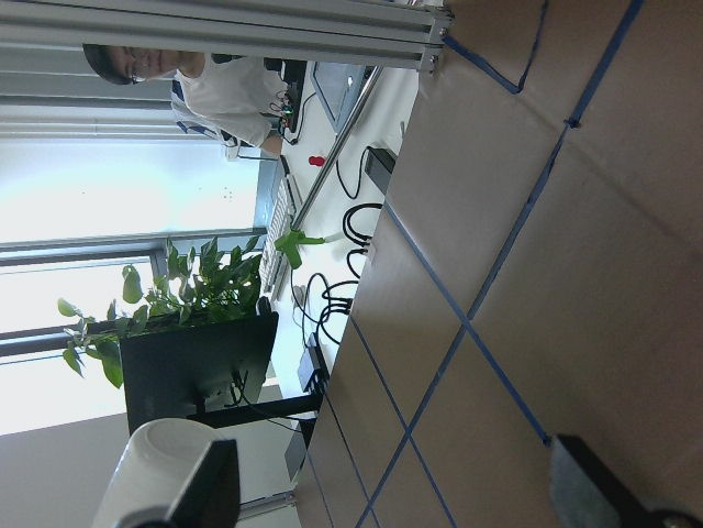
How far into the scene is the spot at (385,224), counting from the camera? About 75.2 centimeters
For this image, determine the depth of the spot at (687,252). About 35.5 centimeters
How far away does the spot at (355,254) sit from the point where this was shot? About 92.6 centimeters
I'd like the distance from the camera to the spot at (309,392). About 129.7 centimeters
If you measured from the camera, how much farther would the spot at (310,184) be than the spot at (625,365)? About 79.9 centimeters
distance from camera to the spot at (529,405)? About 51.2 centimeters
